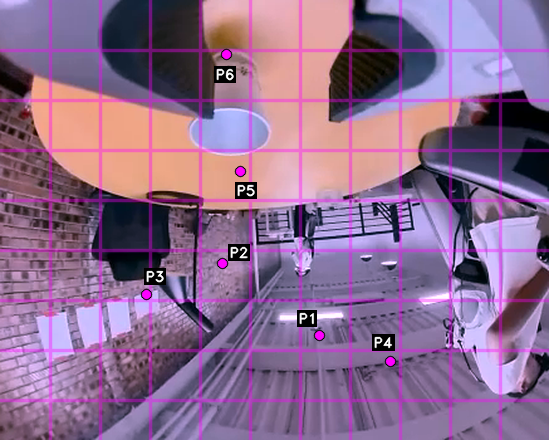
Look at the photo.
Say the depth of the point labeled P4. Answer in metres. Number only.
2.36
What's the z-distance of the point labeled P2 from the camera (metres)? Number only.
3.37
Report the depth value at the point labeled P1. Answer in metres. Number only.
3.59
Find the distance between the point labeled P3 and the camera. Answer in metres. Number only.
1.57
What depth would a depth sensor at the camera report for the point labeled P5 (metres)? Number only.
0.48
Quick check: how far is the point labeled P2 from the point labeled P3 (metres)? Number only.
1.82
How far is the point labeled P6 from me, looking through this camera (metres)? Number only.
0.14
